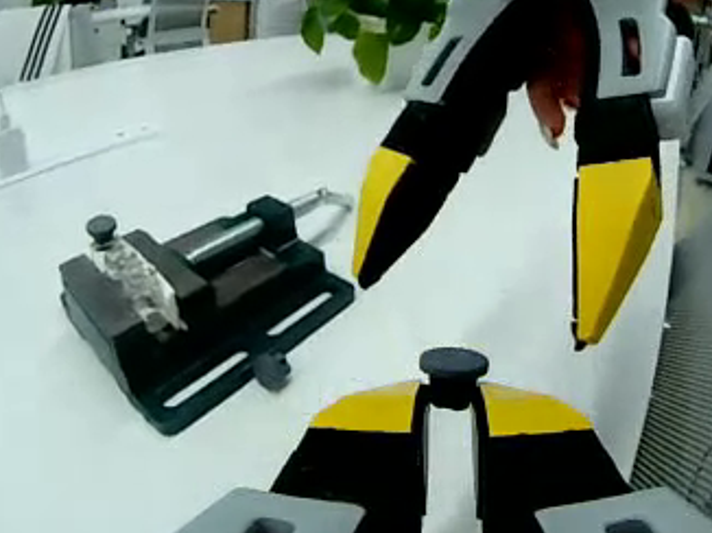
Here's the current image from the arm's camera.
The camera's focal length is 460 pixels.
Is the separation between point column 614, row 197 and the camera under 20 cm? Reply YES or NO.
YES
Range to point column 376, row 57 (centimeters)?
The depth is 70.6 cm.
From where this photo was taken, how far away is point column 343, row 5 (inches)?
27.1 in from the camera.
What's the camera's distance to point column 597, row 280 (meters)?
That's 0.106 m.
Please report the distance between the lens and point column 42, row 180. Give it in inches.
It's about 16.2 in away.
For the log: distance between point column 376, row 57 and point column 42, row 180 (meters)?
They're about 0.544 m apart.
